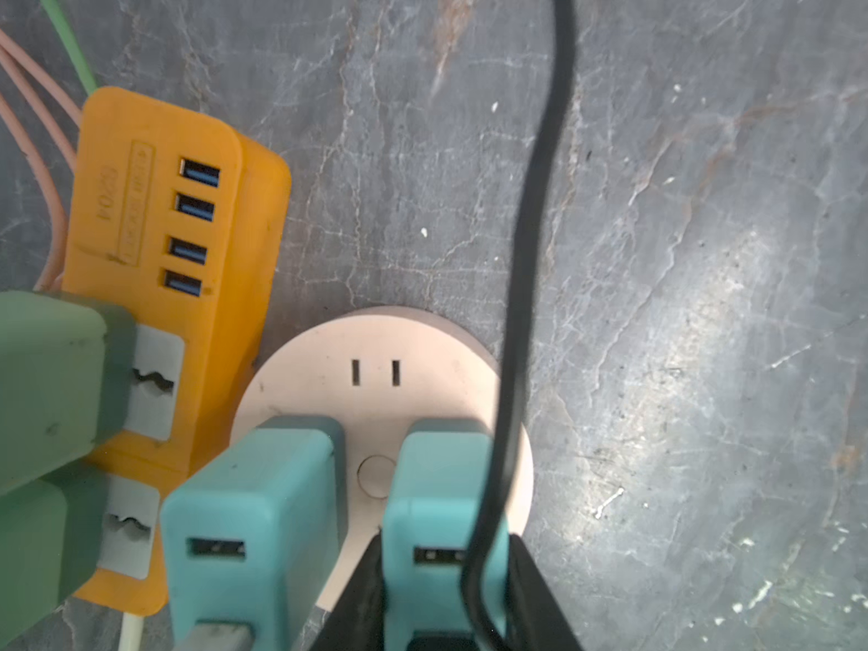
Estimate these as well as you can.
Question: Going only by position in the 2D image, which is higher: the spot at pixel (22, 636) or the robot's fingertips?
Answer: The robot's fingertips

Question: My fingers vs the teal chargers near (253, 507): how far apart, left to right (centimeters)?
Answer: Left: 4.0 centimeters

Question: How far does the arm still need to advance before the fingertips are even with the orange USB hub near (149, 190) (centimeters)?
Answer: 5.6 centimeters

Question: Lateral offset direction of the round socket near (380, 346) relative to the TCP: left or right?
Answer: Left

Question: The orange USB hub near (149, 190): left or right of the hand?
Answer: Left

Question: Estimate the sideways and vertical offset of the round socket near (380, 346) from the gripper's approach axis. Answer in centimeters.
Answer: Left: 1.9 centimeters, then up: 3.5 centimeters

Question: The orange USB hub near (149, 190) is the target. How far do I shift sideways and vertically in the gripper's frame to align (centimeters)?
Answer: Left: 8.6 centimeters, then up: 7.5 centimeters

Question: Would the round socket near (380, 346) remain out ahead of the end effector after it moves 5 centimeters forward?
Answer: Nope

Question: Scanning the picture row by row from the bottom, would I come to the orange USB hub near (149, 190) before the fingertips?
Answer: Nope

